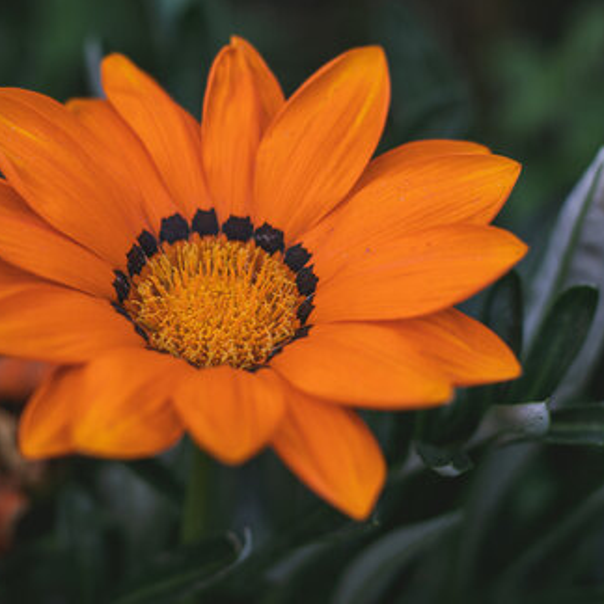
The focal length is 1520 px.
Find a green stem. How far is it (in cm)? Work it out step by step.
Position in the image: (196, 496)
Edges: (192, 541), (198, 446)
Size in the image = √((198 - 192)² + (541 - 446)²) = 95 px
Real size ≈ 1.3 cm
Distance from the camera = focal length × real size / size in the image = 1520 × 1.3 / 95 = 20.8 cm
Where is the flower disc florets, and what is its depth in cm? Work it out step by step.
Position in the image: (217, 291)
Edges: (116, 278), (310, 304)
Size in the image = √((310 - 116)² + (304 - 278)²) = 196 px
Real size ≈ 2.6 cm
Distance from the camera = focal length × real size / size in the image = 1520 × 2.6 / 196 = 20.2 cm
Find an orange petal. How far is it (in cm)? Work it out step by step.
Position in the image: (416, 198)
Edges: (304, 235), (519, 164)
Size in the image = √((519 - 304)² + (235 - 164)²) = 226 px
Real size ≈ 2.8 cm
Distance from the camera = focal length × real size / size in the image = 1520 × 2.8 / 226 = 18.8 cm
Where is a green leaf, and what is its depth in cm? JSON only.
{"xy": [584, 261], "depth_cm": 21.7}
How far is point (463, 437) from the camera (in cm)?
20.6
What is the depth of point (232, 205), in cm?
20.8
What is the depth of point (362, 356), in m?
0.176
